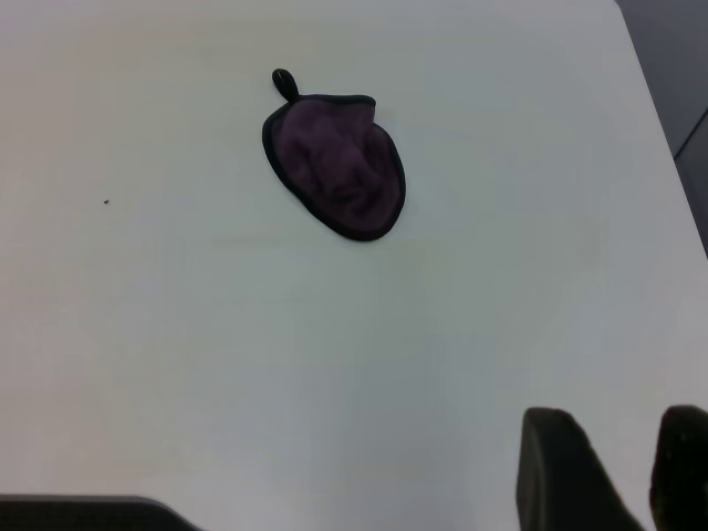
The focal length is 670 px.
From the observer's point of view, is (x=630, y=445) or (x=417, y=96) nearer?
(x=630, y=445)

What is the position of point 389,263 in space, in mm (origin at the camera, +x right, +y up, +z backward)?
(36, 6, -568)

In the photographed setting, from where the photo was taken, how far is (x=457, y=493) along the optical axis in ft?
1.549

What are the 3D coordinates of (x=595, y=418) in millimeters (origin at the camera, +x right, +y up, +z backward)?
(187, -111, -511)

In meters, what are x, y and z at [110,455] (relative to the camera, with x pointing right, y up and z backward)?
(-0.163, -0.126, -0.466)

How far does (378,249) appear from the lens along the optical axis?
1.886 ft

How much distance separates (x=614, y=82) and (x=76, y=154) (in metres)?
0.540

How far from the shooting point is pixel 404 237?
584mm

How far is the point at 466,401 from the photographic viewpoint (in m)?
0.509

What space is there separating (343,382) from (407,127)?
0.273 meters

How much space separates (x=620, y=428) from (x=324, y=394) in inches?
8.78

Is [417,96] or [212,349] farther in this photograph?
[417,96]

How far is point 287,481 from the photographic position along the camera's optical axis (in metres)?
0.466

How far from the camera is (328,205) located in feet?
1.911

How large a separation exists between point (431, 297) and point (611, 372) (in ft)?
0.495

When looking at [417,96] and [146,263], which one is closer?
[146,263]

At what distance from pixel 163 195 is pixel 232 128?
98mm

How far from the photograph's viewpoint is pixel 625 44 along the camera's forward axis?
0.747 m

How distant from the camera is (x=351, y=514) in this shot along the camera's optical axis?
0.459 m

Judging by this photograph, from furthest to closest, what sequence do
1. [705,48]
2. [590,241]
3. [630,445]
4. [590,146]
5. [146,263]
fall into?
1. [705,48]
2. [590,146]
3. [590,241]
4. [146,263]
5. [630,445]

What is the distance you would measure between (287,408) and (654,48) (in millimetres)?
950

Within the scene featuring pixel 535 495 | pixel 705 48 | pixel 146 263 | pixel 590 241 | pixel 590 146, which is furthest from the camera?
pixel 705 48

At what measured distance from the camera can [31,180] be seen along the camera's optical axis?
22.84 inches
